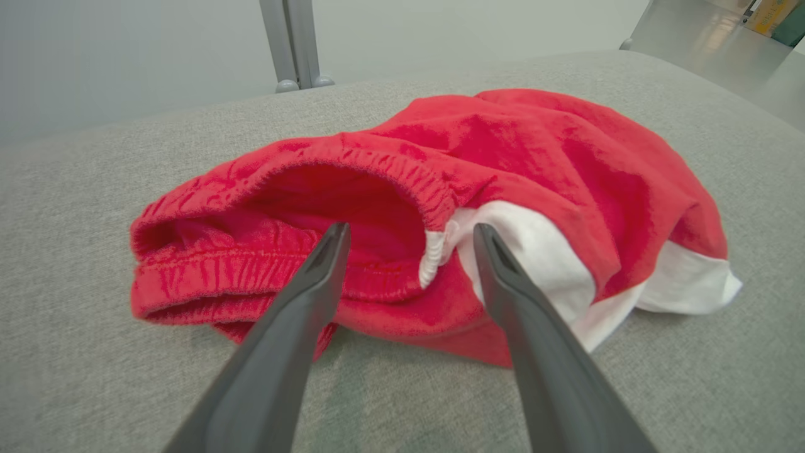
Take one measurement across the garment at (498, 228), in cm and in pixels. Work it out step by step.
True size: about 23.6 cm
Endpoints: (135, 266), (716, 206)
Size in the image = sqrt((716 - 135)^2 + (266 - 206)^2) = 584 px
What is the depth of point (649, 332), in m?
0.15
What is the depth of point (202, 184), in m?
0.11
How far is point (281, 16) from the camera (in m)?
0.47
